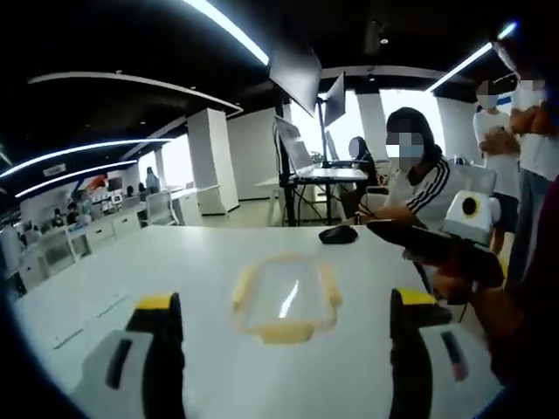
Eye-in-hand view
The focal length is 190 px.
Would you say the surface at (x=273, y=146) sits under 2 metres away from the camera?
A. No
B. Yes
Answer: A.
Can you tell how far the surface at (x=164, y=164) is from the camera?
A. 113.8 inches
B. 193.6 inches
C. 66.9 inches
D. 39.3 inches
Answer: B.
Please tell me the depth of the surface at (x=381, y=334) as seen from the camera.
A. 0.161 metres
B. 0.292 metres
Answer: A.
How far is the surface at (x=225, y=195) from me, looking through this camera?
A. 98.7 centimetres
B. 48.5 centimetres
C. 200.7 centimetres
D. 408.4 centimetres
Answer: D.
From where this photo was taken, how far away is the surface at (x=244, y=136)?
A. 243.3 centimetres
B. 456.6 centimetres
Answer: B.
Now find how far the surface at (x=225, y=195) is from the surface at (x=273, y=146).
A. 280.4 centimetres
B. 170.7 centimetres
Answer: B.
